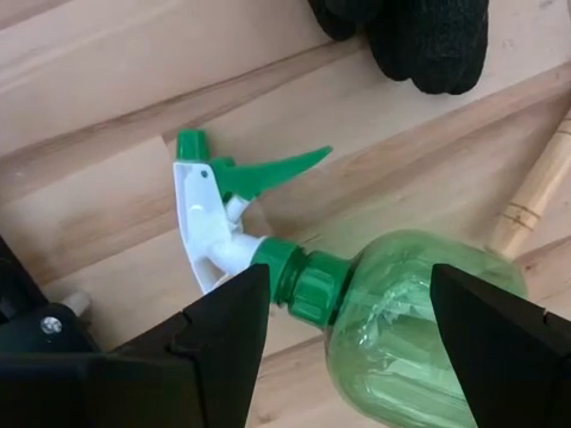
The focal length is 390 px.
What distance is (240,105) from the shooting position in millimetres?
193

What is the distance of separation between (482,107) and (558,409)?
170 millimetres

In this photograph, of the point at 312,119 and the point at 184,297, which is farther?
the point at 184,297

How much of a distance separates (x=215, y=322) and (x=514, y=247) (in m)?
0.172

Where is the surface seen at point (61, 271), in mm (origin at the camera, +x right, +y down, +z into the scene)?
(-122, 32, 221)

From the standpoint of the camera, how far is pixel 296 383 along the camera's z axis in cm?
23.9

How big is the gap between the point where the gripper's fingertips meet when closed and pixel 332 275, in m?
0.064

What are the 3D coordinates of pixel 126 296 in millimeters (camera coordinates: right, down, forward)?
(-89, 47, 224)

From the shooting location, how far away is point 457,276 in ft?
0.296

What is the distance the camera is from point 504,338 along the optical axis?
0.223ft

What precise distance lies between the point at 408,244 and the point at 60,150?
0.176 metres

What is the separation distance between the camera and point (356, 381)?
15.6 centimetres

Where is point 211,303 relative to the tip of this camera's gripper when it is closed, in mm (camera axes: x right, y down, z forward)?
(-35, -2, -27)

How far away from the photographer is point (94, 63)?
0.190m

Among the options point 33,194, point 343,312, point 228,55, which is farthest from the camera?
point 33,194

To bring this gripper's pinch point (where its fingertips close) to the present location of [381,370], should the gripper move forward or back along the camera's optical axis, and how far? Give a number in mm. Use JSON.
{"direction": "forward", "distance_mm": 44}

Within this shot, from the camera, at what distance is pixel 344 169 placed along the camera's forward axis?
0.200 metres

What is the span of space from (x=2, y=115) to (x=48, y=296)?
0.098 metres

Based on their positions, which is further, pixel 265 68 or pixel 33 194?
pixel 33 194

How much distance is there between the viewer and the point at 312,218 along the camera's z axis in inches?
8.20

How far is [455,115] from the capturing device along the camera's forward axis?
191 mm

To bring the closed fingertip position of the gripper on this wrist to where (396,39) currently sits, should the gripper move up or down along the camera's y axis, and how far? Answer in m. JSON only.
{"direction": "up", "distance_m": 0.089}

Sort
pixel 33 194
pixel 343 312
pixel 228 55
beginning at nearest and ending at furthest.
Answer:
pixel 343 312
pixel 228 55
pixel 33 194

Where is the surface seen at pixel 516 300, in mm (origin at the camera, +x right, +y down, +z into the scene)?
(48, 18, 76)

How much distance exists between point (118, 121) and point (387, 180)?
13.9cm

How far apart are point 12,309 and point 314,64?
19.7 cm

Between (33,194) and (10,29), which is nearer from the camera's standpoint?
(10,29)
